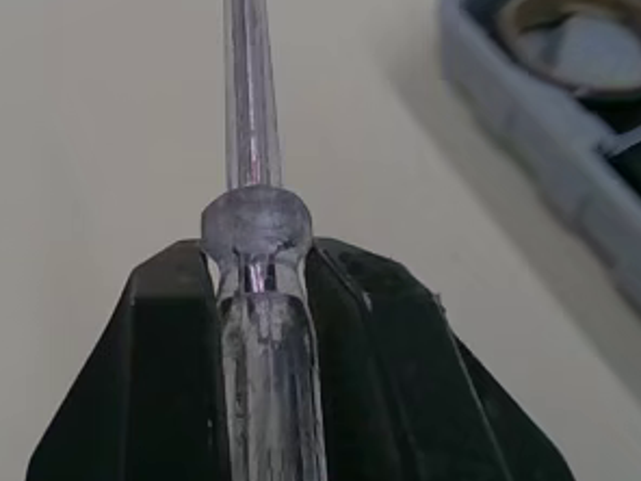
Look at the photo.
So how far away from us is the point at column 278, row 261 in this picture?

Roughly 9.5 centimeters from the viewpoint.

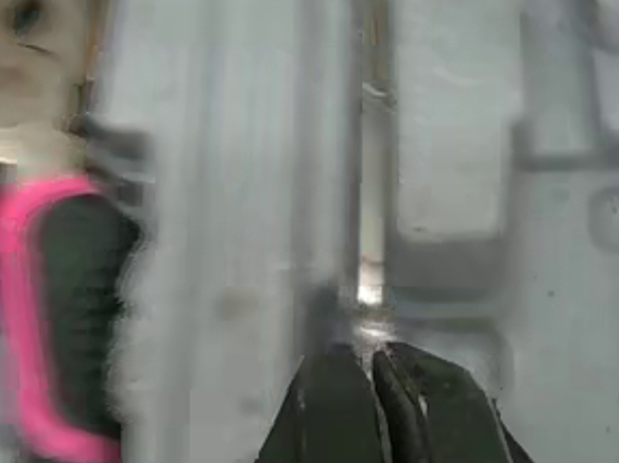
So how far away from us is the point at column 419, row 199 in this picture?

Roughly 11.9 centimeters from the viewpoint.

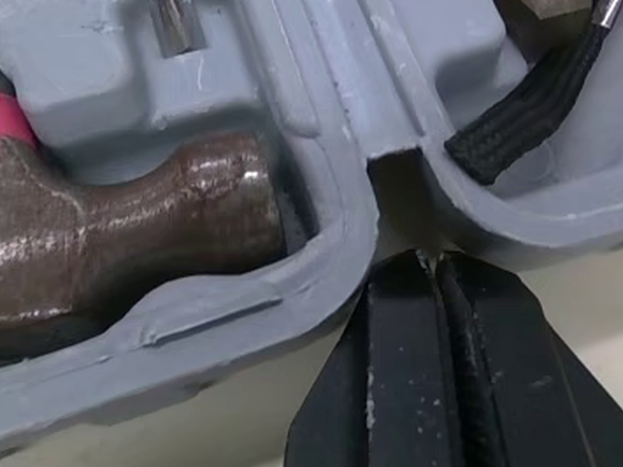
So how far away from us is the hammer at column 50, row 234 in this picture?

Roughly 8.5 centimeters from the viewpoint.

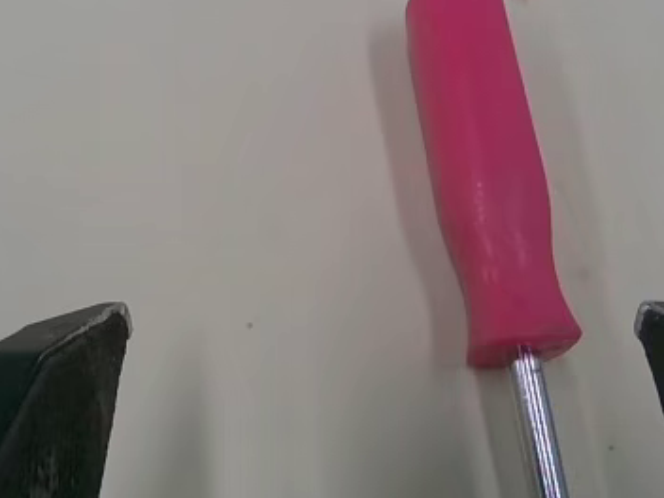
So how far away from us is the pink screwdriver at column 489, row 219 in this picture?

Roughly 13.8 centimeters from the viewpoint.

